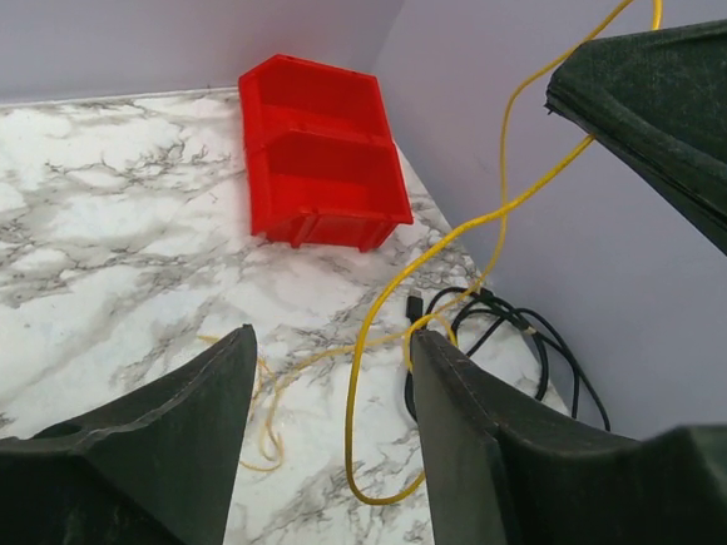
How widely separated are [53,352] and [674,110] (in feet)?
1.56

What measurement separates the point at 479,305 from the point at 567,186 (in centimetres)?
18.6

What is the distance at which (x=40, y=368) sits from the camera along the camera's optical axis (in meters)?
0.41

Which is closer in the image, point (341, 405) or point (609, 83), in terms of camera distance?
point (609, 83)

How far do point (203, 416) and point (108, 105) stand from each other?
1.930ft

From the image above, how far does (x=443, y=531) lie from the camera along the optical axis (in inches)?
4.62

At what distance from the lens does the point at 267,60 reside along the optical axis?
62.1 cm

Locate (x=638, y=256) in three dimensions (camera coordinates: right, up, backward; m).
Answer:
(0.318, 0.019, -0.568)

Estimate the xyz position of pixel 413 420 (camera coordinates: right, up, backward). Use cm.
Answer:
(5.4, -16.3, -53.7)

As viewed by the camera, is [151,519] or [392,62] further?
[392,62]

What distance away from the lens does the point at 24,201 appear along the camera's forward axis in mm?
476

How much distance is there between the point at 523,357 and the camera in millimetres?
652

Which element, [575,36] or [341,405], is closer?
[341,405]

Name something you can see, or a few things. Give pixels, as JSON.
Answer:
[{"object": "thin yellow-orange wire", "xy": [504, 207]}]

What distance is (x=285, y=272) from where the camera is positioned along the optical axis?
562mm

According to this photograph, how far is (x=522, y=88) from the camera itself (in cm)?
61.0

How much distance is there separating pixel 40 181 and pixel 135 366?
0.22 metres

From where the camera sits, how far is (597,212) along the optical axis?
1.937 ft
